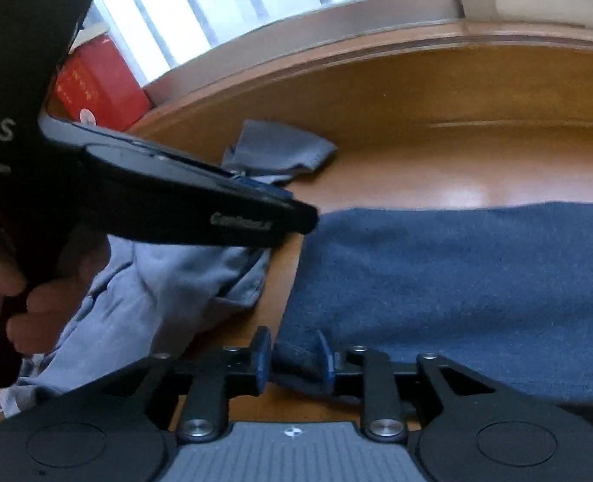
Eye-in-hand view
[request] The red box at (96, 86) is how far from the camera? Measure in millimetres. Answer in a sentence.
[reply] The red box at (96, 86) appears at a camera distance of 410 millimeters.
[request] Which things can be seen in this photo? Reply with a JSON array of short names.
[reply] ["robot gripper", "black handheld device", "hand", "dark blue fabric", "grey-blue fabric", "red box", "wooden surface"]
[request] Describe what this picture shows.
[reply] A black and grey gripper reaches toward the edge of a dark blue cloth on a wooden surface, with a hand holding a black device and a crumpled grey-blue cloth on the left.
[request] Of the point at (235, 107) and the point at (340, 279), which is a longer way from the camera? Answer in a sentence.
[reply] As for the point at (235, 107) and the point at (340, 279), the farther away is the point at (235, 107).
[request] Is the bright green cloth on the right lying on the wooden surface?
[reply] The cloth there is dark blue, not green.
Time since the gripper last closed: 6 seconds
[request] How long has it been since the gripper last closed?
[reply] 6 seconds
